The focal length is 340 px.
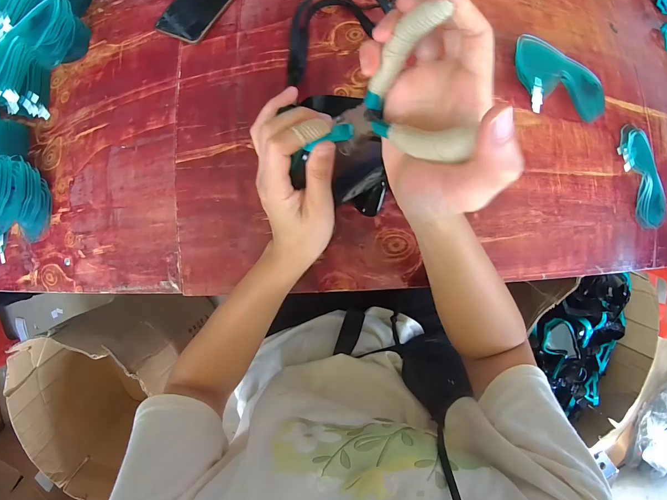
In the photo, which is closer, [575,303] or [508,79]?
[508,79]

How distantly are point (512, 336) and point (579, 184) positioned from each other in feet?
0.807

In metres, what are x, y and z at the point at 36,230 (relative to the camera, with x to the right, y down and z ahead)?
(-0.390, -0.031, 0.320)

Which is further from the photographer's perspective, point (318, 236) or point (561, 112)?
point (561, 112)

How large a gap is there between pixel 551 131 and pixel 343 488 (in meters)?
0.452

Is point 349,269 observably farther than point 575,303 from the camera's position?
No

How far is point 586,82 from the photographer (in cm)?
32.3

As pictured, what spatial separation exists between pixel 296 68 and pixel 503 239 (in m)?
0.292

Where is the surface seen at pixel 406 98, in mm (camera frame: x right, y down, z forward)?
(44, -91, 188)

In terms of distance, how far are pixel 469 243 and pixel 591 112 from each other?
12.82 inches

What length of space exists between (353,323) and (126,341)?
47.6 cm

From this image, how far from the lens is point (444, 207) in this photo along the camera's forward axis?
0.163 m

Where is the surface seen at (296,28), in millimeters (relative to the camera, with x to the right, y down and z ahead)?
(-35, -225, 291)

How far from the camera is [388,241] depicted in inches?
14.11

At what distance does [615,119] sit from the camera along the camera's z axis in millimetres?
358

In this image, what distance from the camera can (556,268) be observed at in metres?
0.373

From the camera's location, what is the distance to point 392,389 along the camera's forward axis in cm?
35.2

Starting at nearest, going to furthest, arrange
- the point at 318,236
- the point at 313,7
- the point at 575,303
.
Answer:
the point at 318,236, the point at 313,7, the point at 575,303

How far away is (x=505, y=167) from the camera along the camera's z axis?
122mm

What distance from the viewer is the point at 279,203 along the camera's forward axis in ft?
0.810

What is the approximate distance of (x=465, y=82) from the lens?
0.152 m

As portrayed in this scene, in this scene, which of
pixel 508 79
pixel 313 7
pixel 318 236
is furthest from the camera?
pixel 508 79

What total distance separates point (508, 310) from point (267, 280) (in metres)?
0.224
